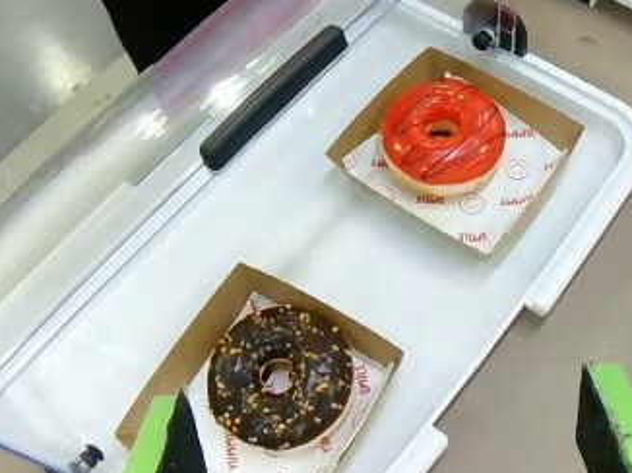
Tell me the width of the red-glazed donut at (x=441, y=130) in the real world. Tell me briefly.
Roughly 3.5 inches.
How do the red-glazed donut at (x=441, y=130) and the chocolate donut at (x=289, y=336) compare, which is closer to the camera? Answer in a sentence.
The chocolate donut is closer.
